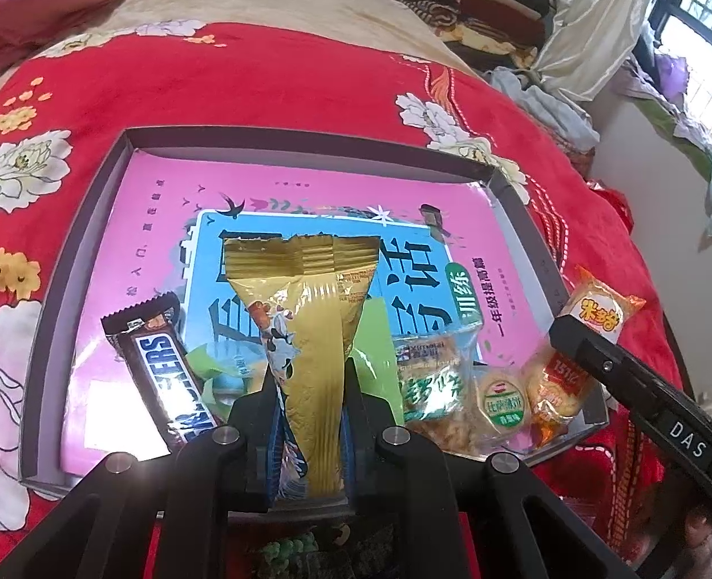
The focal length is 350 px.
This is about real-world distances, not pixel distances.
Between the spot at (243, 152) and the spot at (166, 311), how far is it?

5.3 in

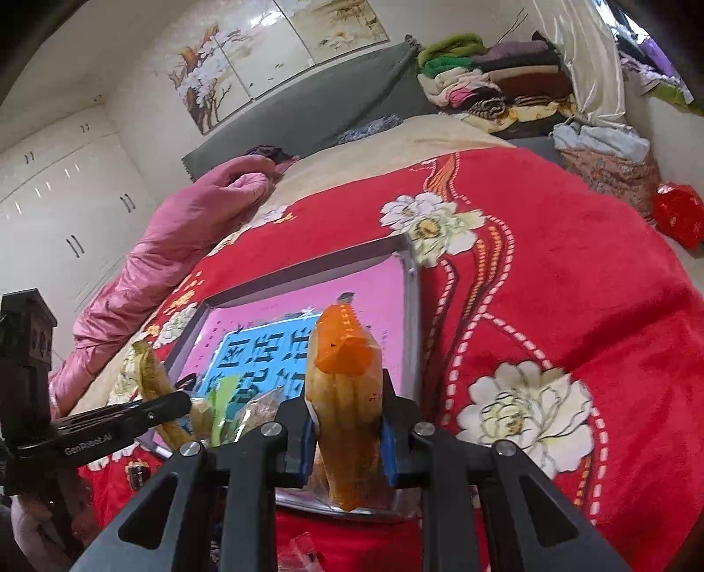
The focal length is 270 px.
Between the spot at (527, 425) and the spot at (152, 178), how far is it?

129.7 in

